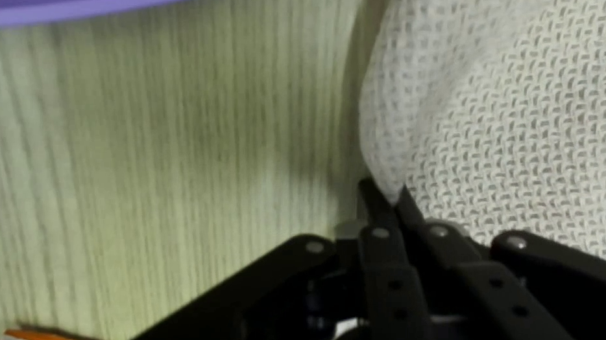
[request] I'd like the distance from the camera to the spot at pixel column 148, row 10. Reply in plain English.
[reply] Estimated at 13.0 centimeters.
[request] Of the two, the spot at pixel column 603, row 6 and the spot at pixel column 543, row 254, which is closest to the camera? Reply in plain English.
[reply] The spot at pixel column 543, row 254 is closer.
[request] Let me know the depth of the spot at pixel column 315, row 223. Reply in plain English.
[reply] Roughly 17.4 centimeters from the viewpoint.
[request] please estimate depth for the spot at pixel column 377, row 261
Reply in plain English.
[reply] Somewhere near 10.9 centimeters.
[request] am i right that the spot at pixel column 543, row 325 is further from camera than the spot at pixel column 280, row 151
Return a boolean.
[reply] False
